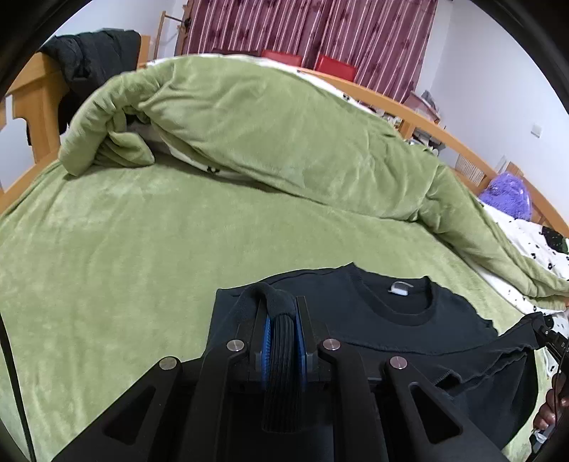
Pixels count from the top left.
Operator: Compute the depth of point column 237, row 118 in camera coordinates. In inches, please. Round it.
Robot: 14 inches
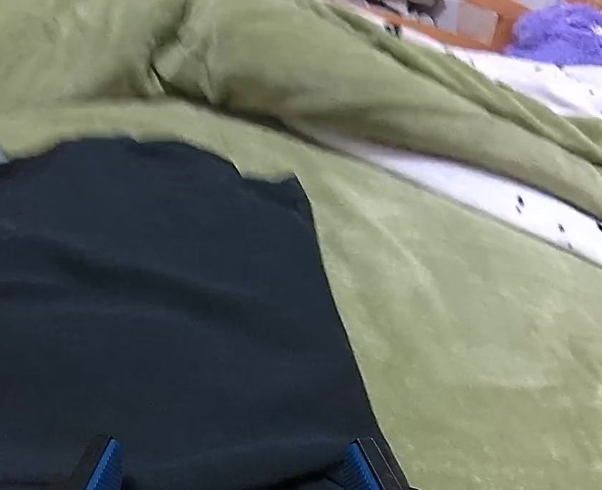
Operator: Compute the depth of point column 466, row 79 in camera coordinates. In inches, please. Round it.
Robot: 19 inches
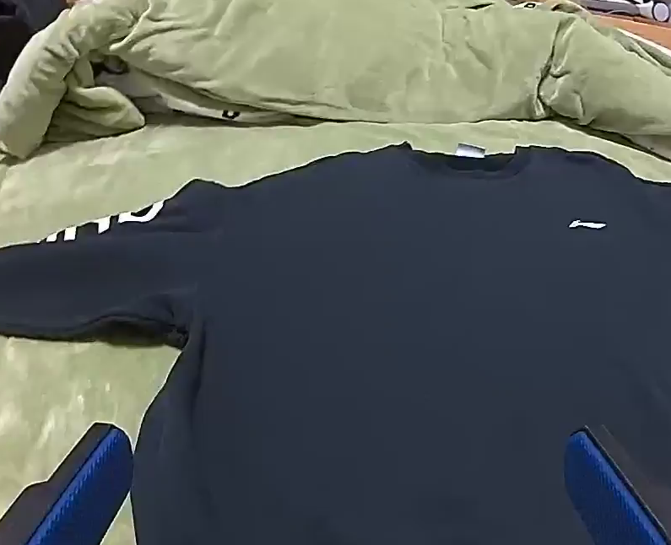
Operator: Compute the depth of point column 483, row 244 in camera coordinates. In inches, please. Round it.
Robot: 19 inches
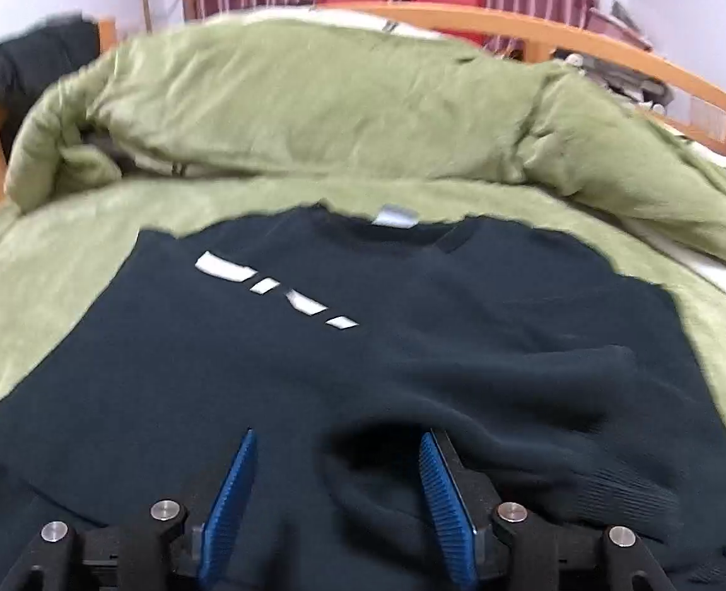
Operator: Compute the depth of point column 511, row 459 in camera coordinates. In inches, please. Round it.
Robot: 5 inches
